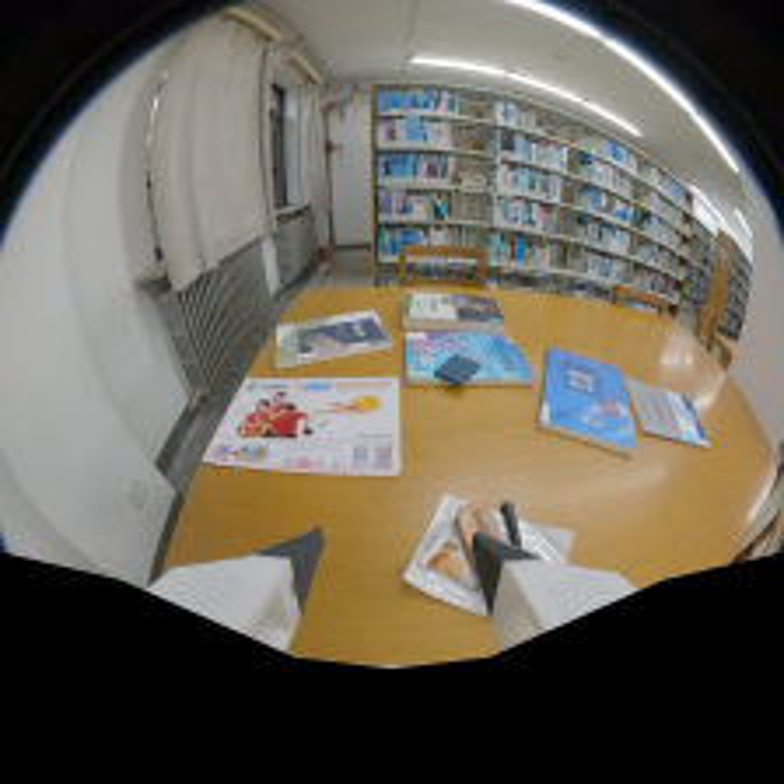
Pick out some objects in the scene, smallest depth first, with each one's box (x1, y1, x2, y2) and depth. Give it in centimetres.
1. packaged bread: [455, 504, 508, 570], 32.6 cm
2. white poster with people: [203, 378, 399, 476], 48.3 cm
3. blue book: [539, 346, 637, 455], 51.2 cm
4. dark blue square object: [434, 354, 480, 385], 56.4 cm
5. blue book: [406, 332, 536, 385], 60.8 cm
6. wooden chair: [399, 245, 486, 287], 120.4 cm
7. metal radiator: [136, 206, 318, 406], 155.0 cm

